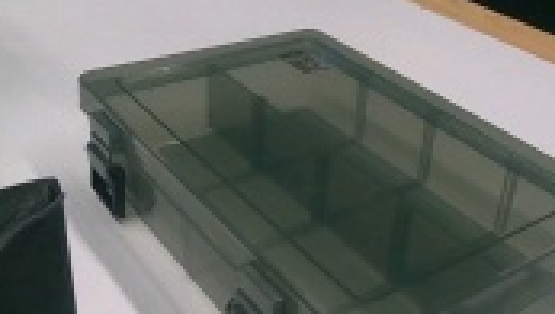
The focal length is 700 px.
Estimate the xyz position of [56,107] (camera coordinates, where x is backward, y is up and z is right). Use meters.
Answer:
(-0.388, 0.027, -0.119)

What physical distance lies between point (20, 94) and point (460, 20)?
14.75 inches

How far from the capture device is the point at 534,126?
1.293 feet

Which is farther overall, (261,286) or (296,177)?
(296,177)

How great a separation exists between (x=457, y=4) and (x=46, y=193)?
607 millimetres

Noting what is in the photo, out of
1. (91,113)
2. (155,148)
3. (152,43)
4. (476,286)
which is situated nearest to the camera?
(476,286)

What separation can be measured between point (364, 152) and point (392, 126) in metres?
0.025

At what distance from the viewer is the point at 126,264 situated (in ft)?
0.913

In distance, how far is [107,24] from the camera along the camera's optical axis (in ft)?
1.629

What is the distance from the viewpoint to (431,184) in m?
0.326

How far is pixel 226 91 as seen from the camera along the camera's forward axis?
341mm

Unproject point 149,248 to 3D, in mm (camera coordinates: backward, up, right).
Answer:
(-287, -37, -51)

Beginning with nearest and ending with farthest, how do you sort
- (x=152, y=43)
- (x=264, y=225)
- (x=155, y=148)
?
(x=264, y=225), (x=155, y=148), (x=152, y=43)

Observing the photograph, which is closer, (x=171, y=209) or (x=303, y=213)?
(x=171, y=209)

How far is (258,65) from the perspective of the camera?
0.364 m

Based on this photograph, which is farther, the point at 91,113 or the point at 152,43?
the point at 152,43

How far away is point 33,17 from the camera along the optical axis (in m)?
0.499

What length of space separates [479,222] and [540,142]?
9.9cm

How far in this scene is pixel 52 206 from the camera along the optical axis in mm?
84

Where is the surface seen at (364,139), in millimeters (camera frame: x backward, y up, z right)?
(-363, 9, 46)

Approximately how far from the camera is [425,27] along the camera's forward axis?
1.739 ft

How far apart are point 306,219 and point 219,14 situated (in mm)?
267

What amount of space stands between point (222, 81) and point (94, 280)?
0.119 m
